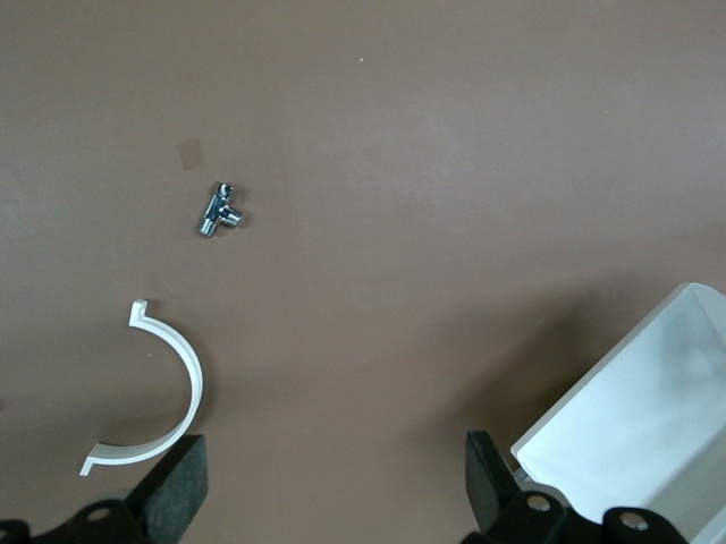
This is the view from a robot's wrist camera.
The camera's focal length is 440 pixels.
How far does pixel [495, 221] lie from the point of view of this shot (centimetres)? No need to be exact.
It's roughly 55 centimetres from the lens.
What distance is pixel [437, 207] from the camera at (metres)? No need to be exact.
I'd estimate 0.53 metres.
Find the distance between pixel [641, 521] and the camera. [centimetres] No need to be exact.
It's about 9 centimetres away.
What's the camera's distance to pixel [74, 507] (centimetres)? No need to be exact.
Around 48 centimetres.
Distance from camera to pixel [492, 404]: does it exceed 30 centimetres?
yep
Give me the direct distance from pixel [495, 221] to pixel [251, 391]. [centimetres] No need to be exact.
Straight line: 36 centimetres.
